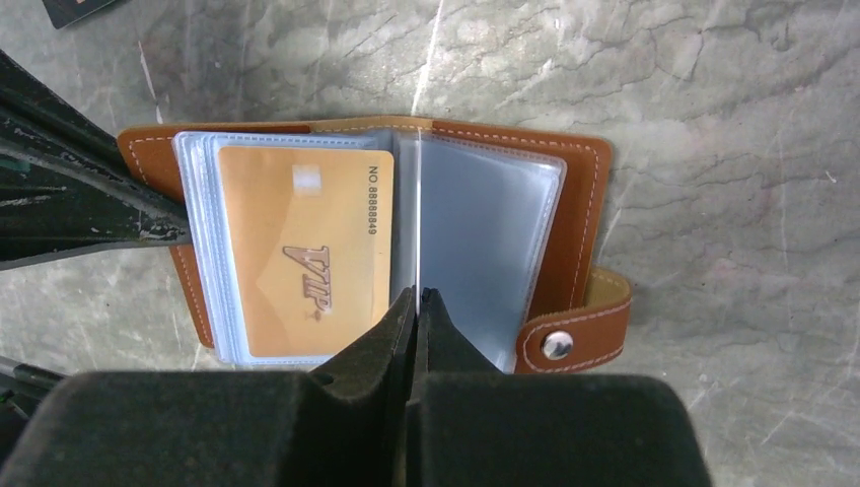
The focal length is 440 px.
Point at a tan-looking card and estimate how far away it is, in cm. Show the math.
Pixel: (308, 197)
Opposite edges: (232, 252), (389, 252)
Size in the image = 389 - 232 = 157 px
True size ≈ 5.4 cm
Distance = focal length · true size / size in the image = 440 · 5.4 / 157 = 15.1 cm
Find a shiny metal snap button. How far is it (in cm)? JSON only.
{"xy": [557, 345], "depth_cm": 13.0}
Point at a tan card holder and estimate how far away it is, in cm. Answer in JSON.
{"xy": [580, 299], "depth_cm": 14.3}
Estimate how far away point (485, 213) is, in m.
0.14
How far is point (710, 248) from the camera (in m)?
0.13
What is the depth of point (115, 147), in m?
0.14
